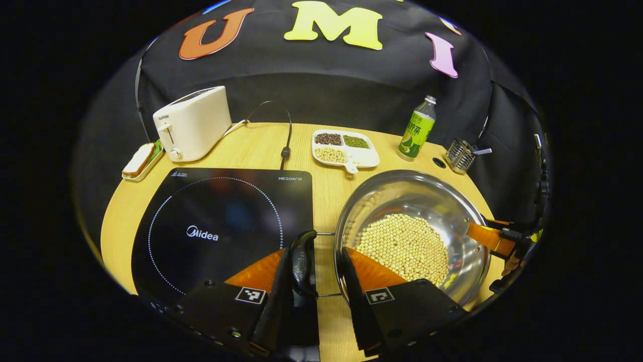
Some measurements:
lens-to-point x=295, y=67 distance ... 0.392 m
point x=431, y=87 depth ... 0.406 m
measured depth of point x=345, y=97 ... 0.493 m
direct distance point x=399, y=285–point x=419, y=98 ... 0.679 m
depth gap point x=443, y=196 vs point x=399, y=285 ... 0.138 m
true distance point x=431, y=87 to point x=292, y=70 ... 0.536 m
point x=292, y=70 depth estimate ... 0.399 m
